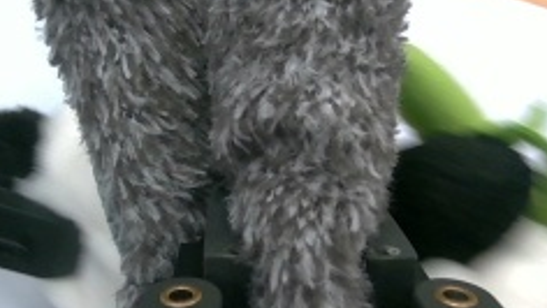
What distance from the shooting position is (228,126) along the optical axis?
0.278ft

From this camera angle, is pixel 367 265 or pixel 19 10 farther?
pixel 19 10

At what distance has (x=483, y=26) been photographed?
1.063 feet

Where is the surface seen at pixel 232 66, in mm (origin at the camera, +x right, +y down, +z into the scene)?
(-7, -15, 88)

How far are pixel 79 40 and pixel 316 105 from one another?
0.216 ft

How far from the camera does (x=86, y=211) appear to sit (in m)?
0.150

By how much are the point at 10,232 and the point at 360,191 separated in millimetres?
110

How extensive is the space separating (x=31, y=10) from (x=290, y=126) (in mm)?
372

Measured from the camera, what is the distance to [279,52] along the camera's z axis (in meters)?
0.084

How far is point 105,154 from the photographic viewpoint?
9.9 cm

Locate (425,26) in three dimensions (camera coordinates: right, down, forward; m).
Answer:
(0.096, -0.080, 0.329)

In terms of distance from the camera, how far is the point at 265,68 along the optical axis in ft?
0.276

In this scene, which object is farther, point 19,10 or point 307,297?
point 19,10

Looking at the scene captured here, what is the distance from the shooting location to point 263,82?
83mm

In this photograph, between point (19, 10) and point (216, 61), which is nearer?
point (216, 61)

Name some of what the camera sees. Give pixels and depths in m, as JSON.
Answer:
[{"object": "grey fleecy cloth", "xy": [267, 84], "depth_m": 0.083}]

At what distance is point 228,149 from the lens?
85mm

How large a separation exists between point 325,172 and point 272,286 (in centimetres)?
1.9
